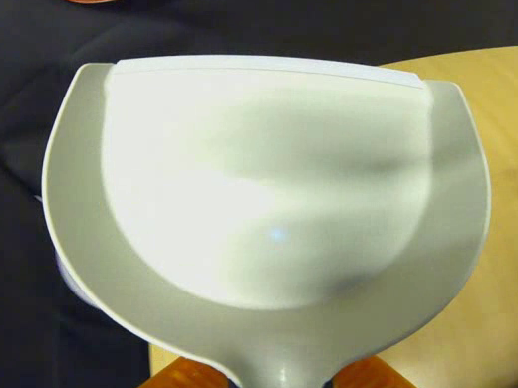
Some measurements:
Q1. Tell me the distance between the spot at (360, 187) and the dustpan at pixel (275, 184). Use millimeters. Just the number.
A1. 39

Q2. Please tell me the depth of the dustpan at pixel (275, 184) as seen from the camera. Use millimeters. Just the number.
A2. 143

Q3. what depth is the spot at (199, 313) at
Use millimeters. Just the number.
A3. 120

